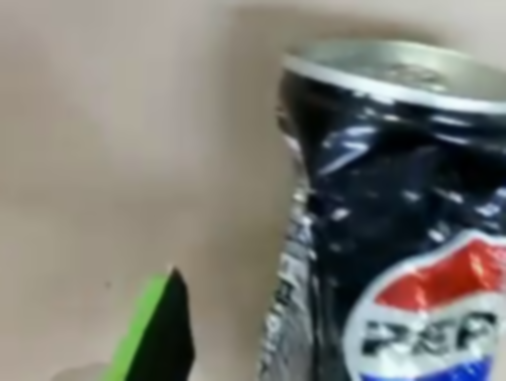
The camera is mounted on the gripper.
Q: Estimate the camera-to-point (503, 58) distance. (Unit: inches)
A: ~6.4 inches
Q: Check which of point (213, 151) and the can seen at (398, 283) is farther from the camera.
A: point (213, 151)
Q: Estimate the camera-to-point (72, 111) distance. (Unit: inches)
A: ~5.8 inches
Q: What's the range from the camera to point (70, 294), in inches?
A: ~6.4 inches
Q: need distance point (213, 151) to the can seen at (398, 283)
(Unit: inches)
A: ~2.1 inches
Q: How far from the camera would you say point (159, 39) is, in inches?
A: ~5.7 inches
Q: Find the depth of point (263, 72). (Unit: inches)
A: ~6.0 inches
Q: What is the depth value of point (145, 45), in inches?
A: ~5.7 inches
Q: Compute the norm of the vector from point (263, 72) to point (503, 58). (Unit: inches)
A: ~2.4 inches
